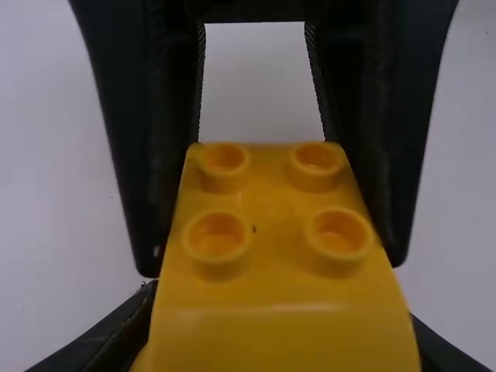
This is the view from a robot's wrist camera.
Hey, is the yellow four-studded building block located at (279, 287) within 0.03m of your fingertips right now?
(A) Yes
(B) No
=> B
